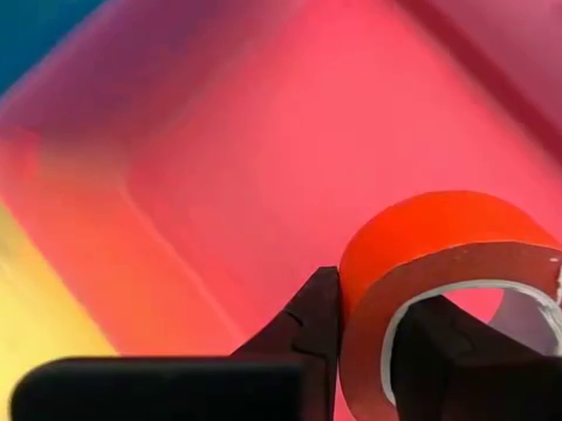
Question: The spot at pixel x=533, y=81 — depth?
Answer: The spot at pixel x=533, y=81 sits 13.9 cm from the camera.

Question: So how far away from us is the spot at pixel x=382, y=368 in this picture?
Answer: The photo places the spot at pixel x=382, y=368 at a depth of 8.2 cm.

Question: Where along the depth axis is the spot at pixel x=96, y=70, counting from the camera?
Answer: The range from the camera to the spot at pixel x=96, y=70 is 15.8 cm.

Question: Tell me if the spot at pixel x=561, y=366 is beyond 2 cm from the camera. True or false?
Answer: True

